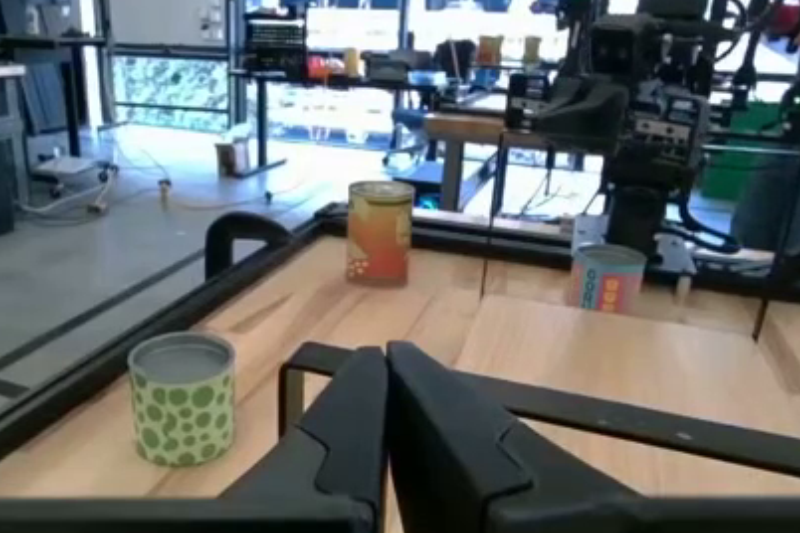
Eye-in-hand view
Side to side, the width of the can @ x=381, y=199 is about 6.3 cm.
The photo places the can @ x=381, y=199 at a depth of 64.2 cm.
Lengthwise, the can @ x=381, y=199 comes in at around 10.3 cm.
